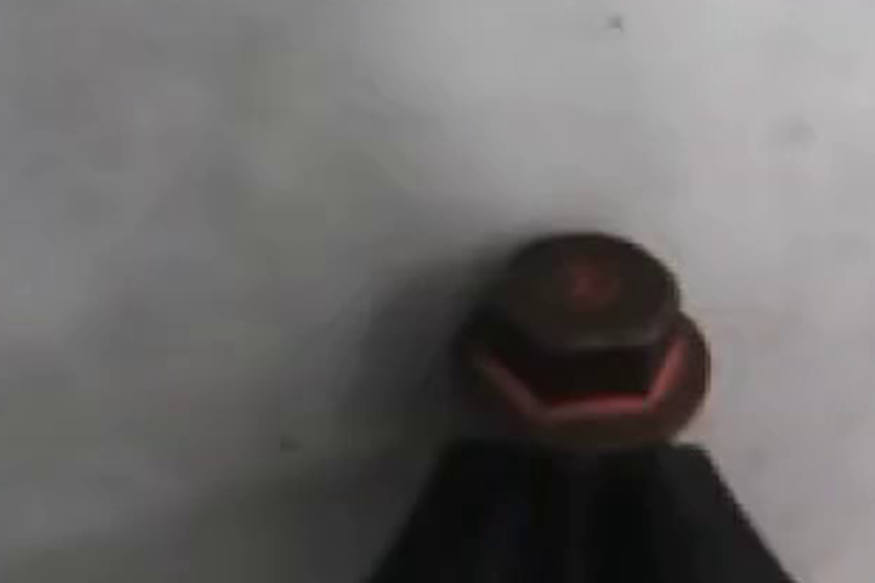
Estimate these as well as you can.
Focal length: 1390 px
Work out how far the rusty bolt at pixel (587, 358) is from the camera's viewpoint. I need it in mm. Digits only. 100
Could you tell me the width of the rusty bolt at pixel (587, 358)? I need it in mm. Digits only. 18
